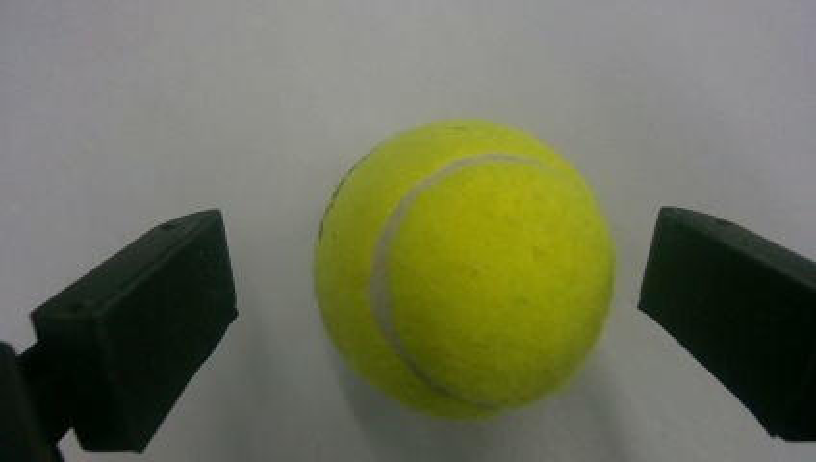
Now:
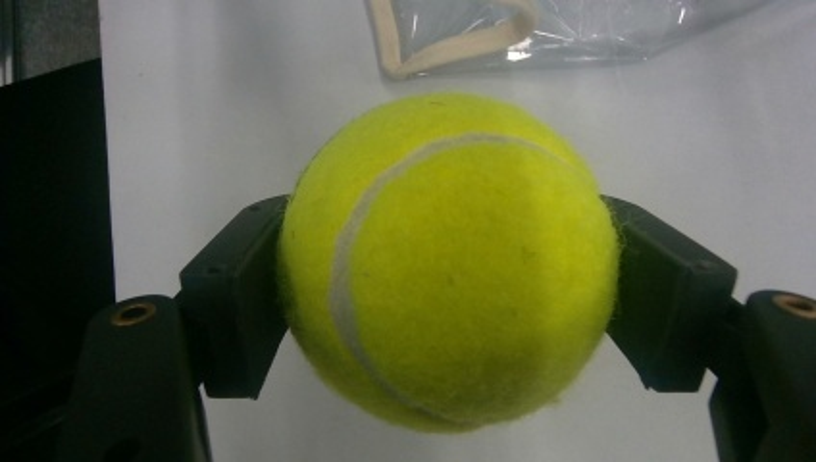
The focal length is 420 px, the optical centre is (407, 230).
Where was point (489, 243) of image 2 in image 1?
moved
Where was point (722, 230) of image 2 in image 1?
out of view
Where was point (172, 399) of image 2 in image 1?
on the gripper
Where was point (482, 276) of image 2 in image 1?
moved
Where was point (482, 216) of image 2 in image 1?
moved
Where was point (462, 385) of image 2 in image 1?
moved
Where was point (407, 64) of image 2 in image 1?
out of view
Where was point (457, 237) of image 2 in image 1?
moved
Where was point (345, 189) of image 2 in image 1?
moved
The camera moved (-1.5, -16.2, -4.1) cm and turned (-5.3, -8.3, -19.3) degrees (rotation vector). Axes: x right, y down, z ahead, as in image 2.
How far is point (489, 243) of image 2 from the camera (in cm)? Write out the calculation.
In image 1: it moved, so can't triangulate
Depth by eye ≈ 6.8 cm
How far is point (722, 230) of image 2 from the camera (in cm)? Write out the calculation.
In image 1: out of view, so can't triangulate
Depth by eye ≈ 18.4 cm
